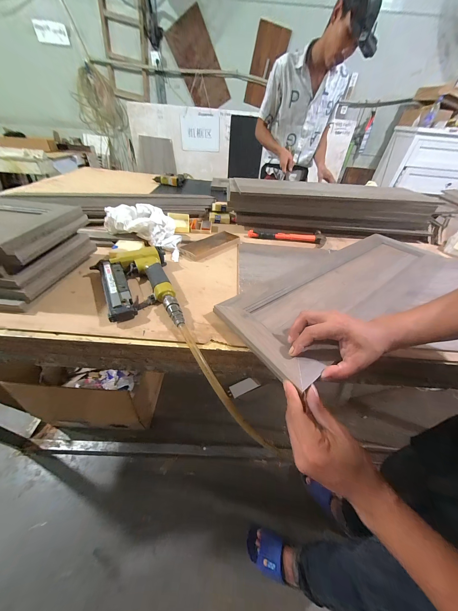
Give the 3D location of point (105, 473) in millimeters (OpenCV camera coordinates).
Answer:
(-506, 685, 819)

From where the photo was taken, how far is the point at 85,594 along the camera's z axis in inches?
24.27

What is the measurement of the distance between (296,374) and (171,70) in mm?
2550

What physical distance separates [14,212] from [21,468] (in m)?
1.048

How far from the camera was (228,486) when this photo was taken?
820mm

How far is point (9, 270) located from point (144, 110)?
2.383m

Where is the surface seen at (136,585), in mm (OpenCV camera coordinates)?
(-306, 922, 660)

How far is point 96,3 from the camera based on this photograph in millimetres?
1413

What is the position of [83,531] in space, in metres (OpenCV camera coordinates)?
(-0.516, 0.802, 0.709)

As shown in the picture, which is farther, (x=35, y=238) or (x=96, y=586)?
(x=96, y=586)

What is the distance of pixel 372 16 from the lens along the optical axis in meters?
0.831

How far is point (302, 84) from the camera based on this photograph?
3.293ft

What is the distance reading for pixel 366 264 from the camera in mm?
533

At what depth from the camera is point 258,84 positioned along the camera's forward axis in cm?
184.8

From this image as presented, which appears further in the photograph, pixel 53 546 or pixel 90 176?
pixel 90 176

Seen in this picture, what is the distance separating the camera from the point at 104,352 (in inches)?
13.17

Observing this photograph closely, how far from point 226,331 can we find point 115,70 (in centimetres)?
257.0

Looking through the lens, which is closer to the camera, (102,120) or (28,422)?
(28,422)

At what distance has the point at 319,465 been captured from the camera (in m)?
0.200

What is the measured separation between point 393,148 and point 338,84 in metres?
1.388

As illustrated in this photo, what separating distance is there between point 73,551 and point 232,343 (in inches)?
39.01

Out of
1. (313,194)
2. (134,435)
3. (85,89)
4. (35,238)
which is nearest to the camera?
(35,238)

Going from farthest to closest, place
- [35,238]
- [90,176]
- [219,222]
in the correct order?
1. [90,176]
2. [219,222]
3. [35,238]
